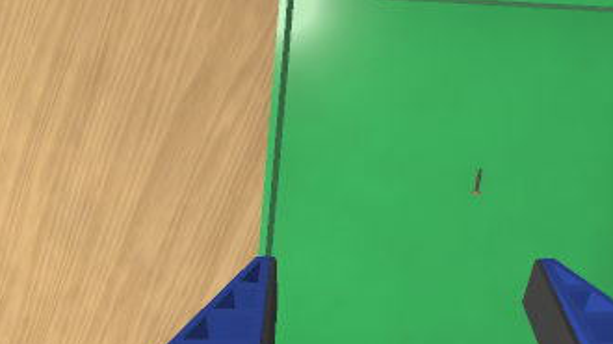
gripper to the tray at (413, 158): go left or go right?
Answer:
right
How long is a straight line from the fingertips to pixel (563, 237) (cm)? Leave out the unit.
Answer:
26.9
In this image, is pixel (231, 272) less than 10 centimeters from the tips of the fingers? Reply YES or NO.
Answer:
NO.
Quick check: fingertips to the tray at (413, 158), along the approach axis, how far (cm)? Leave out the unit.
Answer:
22.7
